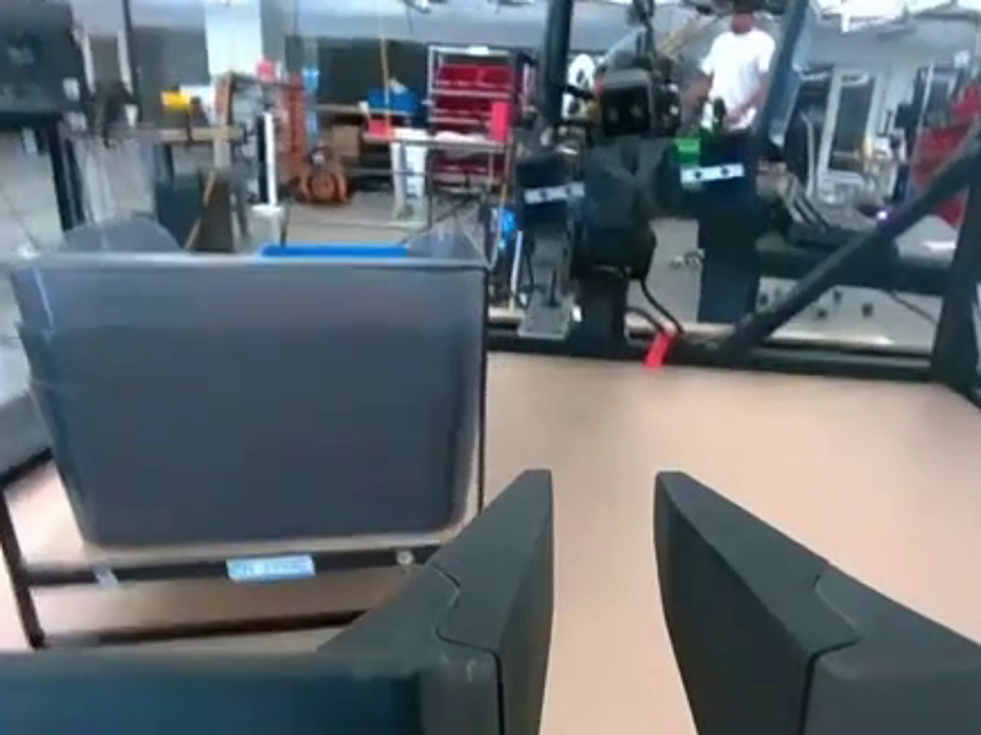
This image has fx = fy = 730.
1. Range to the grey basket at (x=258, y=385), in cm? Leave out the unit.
31
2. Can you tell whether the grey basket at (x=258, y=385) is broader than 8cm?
Yes.
